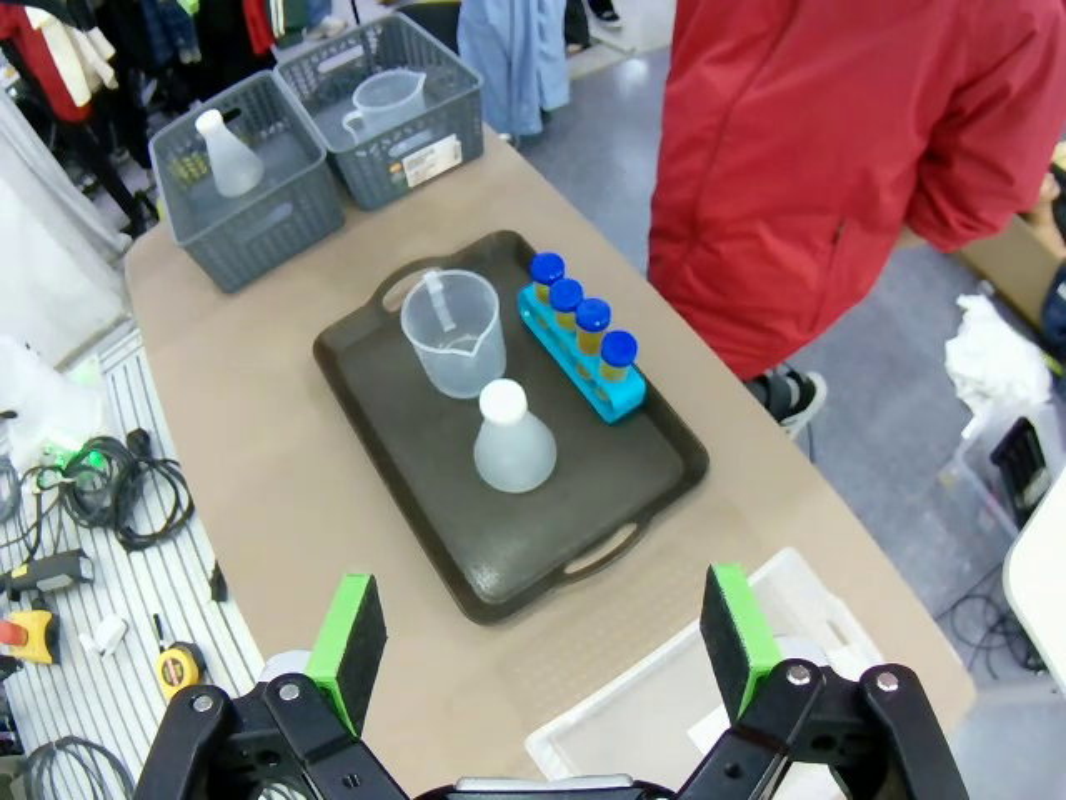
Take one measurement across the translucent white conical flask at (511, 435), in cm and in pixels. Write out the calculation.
True span ≈ 7.3 cm
Opposite edges: (478, 435), (552, 435)
Span in the image = 552 − 478 = 74 px
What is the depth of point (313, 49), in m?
0.796
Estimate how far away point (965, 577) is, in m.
1.359
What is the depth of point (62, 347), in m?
1.682
